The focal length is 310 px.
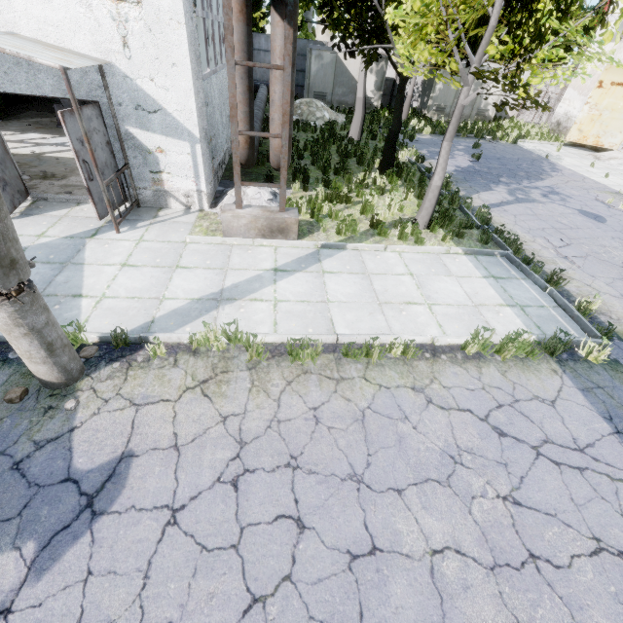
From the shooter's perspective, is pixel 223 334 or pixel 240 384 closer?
pixel 240 384

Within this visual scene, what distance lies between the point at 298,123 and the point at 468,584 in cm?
1966

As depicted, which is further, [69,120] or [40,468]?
[69,120]

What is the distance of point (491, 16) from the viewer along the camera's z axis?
6.21 metres

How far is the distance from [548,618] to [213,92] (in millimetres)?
11868

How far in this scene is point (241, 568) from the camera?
2863 mm

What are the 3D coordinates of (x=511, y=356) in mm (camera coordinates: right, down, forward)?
(3349, 758, 5215)

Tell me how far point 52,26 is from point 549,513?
10991 millimetres

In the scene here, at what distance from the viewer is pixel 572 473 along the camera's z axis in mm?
3844

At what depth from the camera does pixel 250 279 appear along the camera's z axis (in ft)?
20.4

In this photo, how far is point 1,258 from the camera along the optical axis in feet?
9.43

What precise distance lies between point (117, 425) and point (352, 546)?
9.78 ft

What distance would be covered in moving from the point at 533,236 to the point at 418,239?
4.03m

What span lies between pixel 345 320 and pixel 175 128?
5.93 m

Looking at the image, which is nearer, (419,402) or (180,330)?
(419,402)

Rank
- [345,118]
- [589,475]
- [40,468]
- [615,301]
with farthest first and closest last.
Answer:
[345,118] → [615,301] → [589,475] → [40,468]

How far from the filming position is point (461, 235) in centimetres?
830

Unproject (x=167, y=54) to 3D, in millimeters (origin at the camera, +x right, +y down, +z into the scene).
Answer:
(-2886, -5176, 6262)

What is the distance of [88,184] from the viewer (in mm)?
6703

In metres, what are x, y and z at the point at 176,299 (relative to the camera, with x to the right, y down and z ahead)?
(-2.41, -0.22, 5.57)

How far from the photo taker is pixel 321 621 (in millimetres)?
2652

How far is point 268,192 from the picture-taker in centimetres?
857

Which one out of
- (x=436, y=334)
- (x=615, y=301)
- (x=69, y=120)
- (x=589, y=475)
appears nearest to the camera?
(x=589, y=475)
